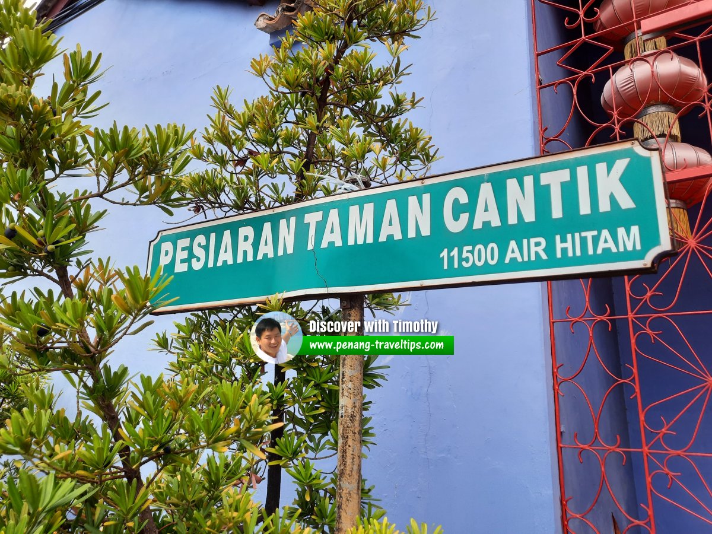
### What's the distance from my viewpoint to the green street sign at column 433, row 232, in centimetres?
127.8 cm.

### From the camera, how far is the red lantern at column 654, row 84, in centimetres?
252.6 cm.

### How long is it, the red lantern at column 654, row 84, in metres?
0.381 m.

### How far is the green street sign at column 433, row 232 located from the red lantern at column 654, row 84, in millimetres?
1670 mm.

